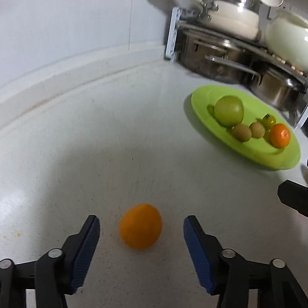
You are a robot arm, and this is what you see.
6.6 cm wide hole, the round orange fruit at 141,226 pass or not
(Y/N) Y
